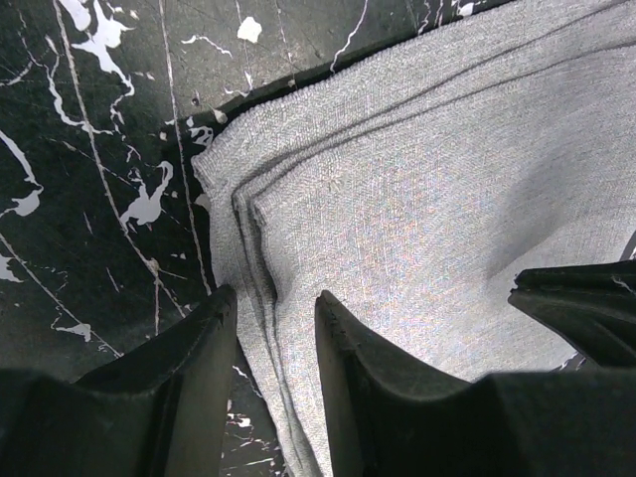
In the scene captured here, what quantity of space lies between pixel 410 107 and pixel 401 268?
0.07 m

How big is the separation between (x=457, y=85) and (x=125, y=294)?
0.13 m

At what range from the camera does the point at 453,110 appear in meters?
0.16

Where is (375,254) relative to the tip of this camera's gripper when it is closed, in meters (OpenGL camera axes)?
(0.038, 0.012, -0.028)

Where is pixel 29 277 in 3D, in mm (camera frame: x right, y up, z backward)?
(-80, -11, -111)

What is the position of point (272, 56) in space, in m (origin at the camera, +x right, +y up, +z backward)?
(-0.012, 0.049, -0.115)

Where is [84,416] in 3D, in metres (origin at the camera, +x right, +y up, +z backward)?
(-0.023, -0.017, -0.039)

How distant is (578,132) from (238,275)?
0.17 m

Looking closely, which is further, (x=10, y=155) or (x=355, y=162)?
(x=355, y=162)

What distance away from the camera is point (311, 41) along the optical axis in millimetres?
119

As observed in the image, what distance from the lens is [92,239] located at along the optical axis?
115 mm

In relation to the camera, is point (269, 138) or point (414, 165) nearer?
point (269, 138)

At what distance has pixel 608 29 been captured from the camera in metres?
0.18

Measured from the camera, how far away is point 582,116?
0.651 feet

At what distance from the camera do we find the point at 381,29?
128 millimetres

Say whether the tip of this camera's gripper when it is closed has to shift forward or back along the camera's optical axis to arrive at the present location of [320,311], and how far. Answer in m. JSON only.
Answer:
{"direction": "back", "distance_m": 0.024}

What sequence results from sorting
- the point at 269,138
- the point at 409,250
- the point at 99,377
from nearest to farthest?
the point at 99,377 → the point at 269,138 → the point at 409,250

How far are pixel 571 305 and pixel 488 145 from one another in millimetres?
84

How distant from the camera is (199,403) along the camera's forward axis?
0.256ft

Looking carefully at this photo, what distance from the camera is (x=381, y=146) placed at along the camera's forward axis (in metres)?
0.15

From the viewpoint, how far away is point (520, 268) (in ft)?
0.83

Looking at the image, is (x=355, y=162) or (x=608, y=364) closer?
(x=355, y=162)

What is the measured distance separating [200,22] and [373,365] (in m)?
0.09

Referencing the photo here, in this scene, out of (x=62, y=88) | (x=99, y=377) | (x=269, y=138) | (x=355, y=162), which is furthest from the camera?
(x=355, y=162)

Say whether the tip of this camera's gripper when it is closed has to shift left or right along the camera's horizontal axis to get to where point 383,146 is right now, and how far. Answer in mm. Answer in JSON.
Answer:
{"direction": "right", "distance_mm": 38}

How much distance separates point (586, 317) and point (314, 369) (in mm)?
122

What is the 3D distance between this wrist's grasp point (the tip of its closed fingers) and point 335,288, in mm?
35
